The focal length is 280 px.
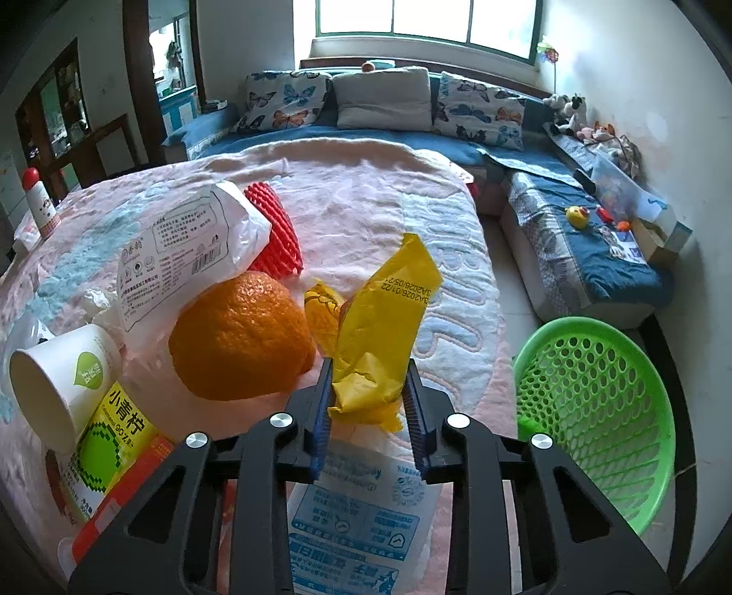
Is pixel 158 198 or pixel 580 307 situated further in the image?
pixel 580 307

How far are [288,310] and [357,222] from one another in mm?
152

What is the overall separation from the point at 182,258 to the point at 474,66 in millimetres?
2726

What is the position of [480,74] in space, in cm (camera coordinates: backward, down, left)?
(-155.7, -171.7, -87.4)

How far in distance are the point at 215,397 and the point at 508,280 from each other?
1.24 metres

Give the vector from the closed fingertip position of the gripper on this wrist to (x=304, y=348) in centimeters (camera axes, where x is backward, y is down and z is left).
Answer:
(-4.5, -0.2, 4.2)

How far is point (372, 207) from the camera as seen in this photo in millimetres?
311

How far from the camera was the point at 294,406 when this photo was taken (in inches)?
3.44

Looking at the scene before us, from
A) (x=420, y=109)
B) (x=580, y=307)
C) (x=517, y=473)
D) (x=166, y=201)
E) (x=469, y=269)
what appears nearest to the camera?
(x=517, y=473)

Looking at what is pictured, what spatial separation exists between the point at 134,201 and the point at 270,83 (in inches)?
61.43

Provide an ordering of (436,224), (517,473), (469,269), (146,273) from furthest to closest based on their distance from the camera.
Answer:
(436,224)
(469,269)
(146,273)
(517,473)

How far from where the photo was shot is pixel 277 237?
227 millimetres

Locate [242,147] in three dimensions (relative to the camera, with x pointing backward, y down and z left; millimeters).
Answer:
(-1236, -780, 662)

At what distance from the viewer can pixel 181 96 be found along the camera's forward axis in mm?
2173

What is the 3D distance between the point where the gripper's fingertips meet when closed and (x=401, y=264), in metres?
0.05

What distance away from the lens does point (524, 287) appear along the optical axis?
1.12m

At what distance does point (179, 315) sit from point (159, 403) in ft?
0.27

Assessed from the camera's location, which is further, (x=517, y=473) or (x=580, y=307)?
(x=580, y=307)

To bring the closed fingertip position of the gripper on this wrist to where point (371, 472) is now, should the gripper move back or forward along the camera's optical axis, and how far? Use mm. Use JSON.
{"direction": "back", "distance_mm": 21}

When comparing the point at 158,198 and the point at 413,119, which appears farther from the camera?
the point at 413,119

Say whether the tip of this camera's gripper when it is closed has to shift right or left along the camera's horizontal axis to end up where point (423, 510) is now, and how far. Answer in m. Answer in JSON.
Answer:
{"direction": "right", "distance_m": 0.023}

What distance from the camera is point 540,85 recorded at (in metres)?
1.63

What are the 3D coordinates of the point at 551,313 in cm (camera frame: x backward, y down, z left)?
(-91.7, 7.1, -70.6)

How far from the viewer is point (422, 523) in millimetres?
93

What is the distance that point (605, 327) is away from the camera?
0.24m

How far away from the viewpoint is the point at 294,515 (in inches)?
3.60

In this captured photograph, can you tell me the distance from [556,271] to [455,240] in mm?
819
